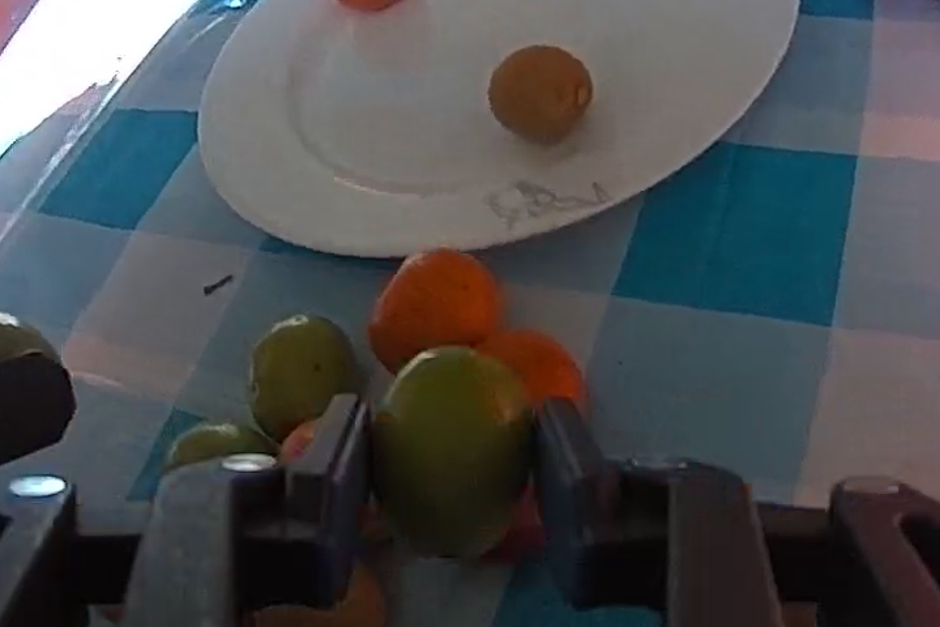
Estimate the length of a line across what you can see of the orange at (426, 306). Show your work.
True span ≈ 3.3 cm
Endpoints: (368, 326), (496, 282)
Span in pixels = √((496 - 368)² + (326 - 282)²) = 135 px
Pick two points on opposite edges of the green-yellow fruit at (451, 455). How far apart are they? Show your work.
True span ≈ 3.1 cm
Endpoints: (451, 348), (451, 557)
Span in pixels = 557 - 348 = 209 px
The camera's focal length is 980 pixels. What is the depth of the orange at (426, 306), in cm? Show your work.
Depth = focal length × true span / span in pixels = 980 × 3.3 / 135 = 24.0 cm
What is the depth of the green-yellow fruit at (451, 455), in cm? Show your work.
Depth = focal length × true span / span in pixels = 980 × 3.1 / 209 = 14.5 cm
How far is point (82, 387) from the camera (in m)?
0.283
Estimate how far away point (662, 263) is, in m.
0.245
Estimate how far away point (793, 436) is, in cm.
20.2
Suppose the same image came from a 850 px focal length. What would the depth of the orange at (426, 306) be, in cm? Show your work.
Depth = focal length × true span / span in pixels = 850 × 3.3 / 135 = 20.8 cm
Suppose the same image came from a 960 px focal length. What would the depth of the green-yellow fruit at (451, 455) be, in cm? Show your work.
Depth = focal length × true span / span in pixels = 960 × 3.1 / 209 = 14.2 cm
